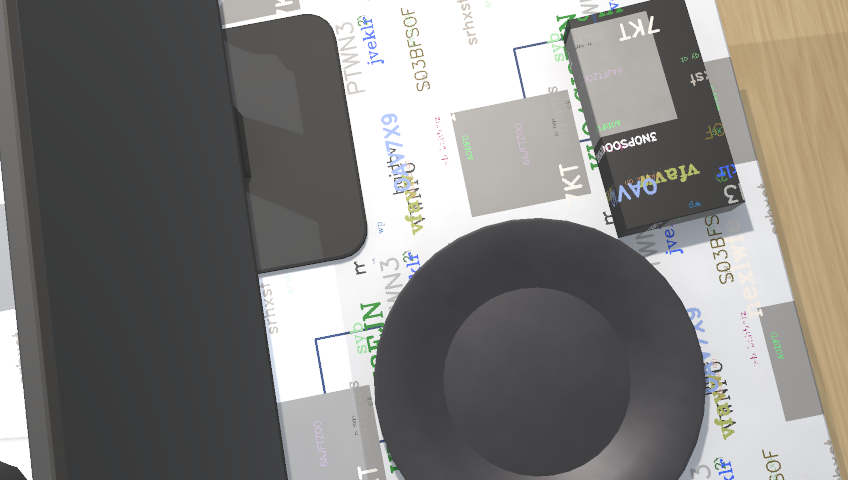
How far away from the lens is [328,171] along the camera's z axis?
766 millimetres

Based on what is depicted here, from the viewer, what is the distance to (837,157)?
149.4 cm

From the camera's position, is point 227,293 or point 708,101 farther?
point 708,101

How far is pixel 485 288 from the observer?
747 mm

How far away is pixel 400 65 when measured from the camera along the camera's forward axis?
78.8 centimetres

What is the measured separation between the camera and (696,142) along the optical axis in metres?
0.723

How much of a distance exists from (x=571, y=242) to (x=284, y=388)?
0.267 meters

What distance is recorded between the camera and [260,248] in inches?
29.85

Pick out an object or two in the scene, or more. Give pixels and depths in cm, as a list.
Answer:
- box (651,116): 72.8 cm

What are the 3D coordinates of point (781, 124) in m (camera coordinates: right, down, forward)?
(0.600, -0.194, 1.507)

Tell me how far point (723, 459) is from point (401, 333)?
10.97 inches

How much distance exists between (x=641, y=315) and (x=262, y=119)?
0.360 meters

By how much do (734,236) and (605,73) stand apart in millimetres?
174

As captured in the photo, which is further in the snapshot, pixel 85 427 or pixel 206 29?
pixel 206 29

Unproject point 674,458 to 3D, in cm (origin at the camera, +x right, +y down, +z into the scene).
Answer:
(19.8, 17.2, 70.8)

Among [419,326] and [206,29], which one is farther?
[419,326]

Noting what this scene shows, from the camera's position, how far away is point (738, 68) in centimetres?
152.5

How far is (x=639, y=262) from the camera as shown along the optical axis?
0.732m
